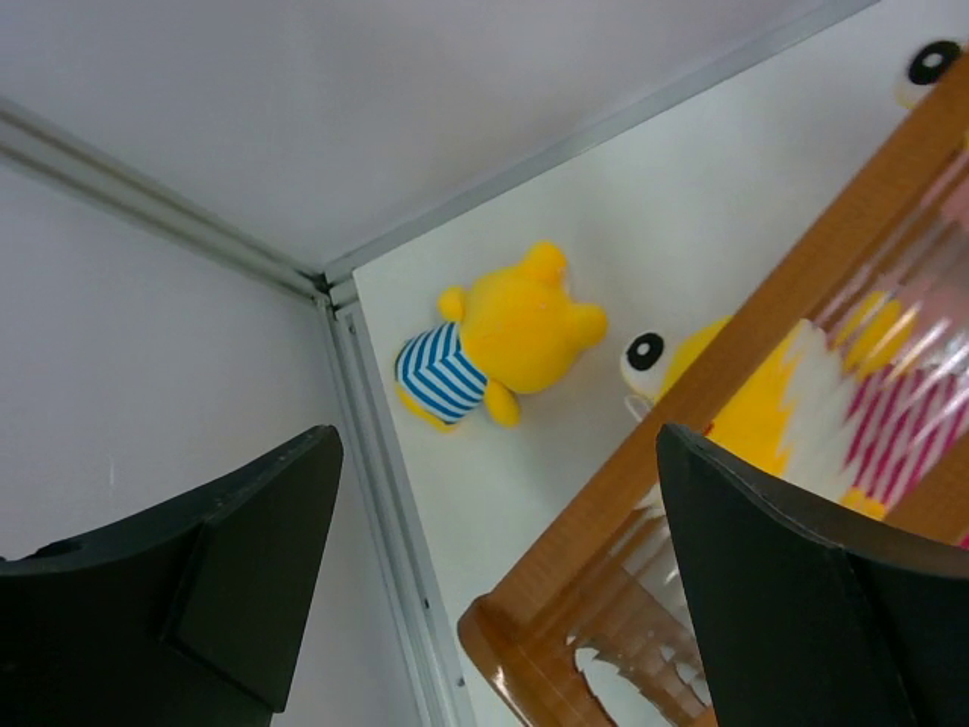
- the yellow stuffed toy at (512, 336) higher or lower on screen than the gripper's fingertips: higher
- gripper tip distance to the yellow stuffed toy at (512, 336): 34.6 cm
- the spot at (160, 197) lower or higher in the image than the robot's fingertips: higher
